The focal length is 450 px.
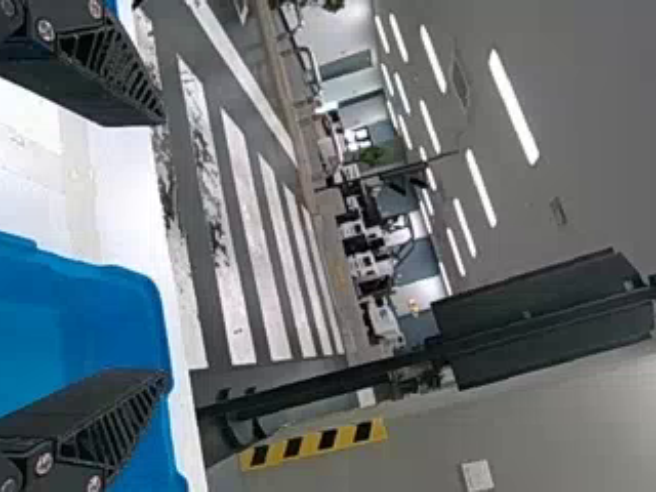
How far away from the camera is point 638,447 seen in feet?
6.583

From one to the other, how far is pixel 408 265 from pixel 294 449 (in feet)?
26.299

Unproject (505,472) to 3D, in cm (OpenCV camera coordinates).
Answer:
(83.7, 107.2, 209.6)

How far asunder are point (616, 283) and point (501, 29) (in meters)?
3.686

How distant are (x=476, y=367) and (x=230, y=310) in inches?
67.14

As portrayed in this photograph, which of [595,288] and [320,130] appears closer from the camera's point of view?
[595,288]

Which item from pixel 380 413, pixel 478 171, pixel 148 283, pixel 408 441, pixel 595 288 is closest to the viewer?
pixel 148 283

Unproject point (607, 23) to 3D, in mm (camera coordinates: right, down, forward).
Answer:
(1760, -1402, 2774)

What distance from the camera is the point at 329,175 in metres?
7.997

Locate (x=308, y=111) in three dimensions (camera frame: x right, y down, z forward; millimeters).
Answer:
(-351, -2411, 7966)

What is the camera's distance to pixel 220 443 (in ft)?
7.304

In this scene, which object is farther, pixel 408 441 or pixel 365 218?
pixel 365 218

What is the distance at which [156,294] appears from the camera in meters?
0.476

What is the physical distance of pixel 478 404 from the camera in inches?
85.71

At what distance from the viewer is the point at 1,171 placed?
41.7cm

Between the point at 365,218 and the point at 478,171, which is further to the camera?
the point at 365,218

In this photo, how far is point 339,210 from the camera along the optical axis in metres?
7.521

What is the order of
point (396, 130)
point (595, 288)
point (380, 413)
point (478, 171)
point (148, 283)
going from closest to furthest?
point (148, 283) < point (595, 288) < point (380, 413) < point (478, 171) < point (396, 130)

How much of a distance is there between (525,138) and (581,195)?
0.974 metres

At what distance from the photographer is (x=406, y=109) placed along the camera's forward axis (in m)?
7.744

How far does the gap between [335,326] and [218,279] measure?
3799 mm

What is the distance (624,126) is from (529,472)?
7.389 feet

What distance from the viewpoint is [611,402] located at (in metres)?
2.063
